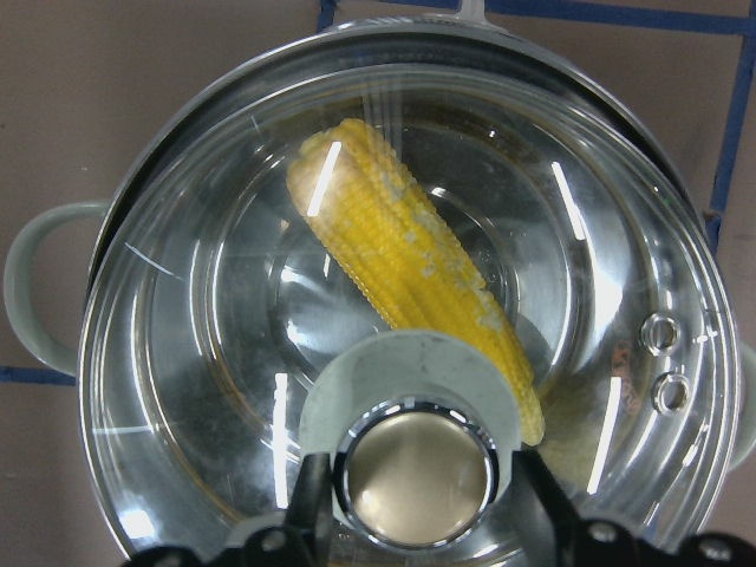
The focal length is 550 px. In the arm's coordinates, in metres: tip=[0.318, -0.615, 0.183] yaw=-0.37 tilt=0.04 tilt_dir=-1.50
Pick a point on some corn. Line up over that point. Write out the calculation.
Corn: at (358, 197)
Spot straight below the gripper: (420, 481)
Gap right in the image ~ -0.018 m
Gap up in the image ~ 0.083 m
Image right, in the arm's axes = (cos(yaw), sin(yaw)) = (cos(-0.37), sin(-0.37)) = (0.932, -0.362)
Image up, in the arm's axes = (-sin(yaw), cos(yaw)) = (0.362, 0.932)
Move = gap right * image right + gap up * image up = -0.018 * (0.932, -0.362) + 0.083 * (0.362, 0.932) = (0.013, 0.084) m
Target = tip + move = (0.318, -0.615) + (0.013, 0.084) = (0.331, -0.531) m
Distance to move = sqrt(0.013**2 + 0.084**2) = 0.085 m
Lined up to begin with (within 0.02 m)? 0.085 >= 0.02, so no
